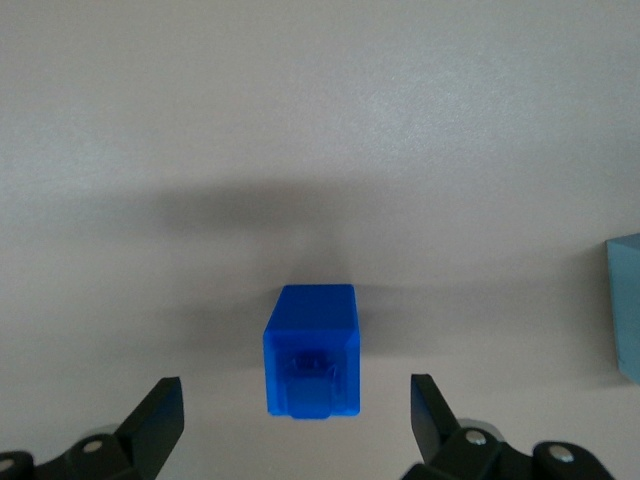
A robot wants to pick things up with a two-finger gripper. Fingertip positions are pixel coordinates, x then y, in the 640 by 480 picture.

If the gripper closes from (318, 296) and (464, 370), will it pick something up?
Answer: No

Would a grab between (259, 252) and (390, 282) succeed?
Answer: No

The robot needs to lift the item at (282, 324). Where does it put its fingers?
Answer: [[248, 359], [379, 357]]

